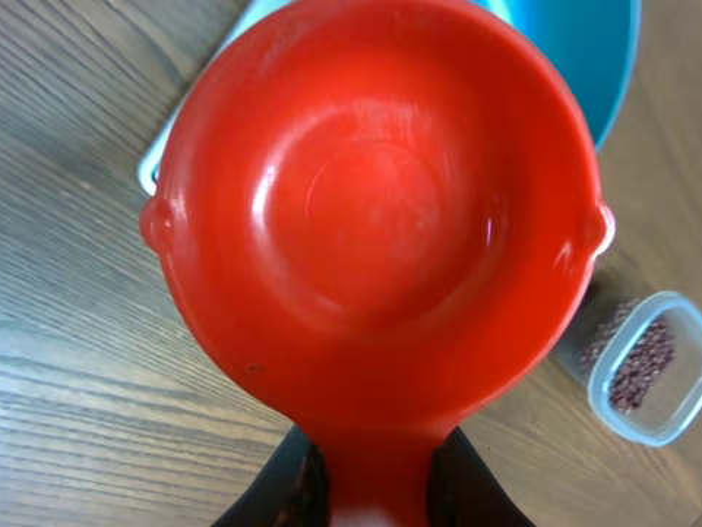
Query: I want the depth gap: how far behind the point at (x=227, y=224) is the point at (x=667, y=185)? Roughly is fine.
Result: Around 0.33 meters, I think.
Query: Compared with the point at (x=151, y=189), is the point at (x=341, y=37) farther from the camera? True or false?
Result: False
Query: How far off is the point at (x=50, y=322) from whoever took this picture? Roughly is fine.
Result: That's 0.27 meters.
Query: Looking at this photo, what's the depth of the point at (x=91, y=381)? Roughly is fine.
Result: About 0.28 meters from the camera.
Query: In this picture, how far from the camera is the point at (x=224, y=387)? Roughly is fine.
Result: About 0.32 meters from the camera.
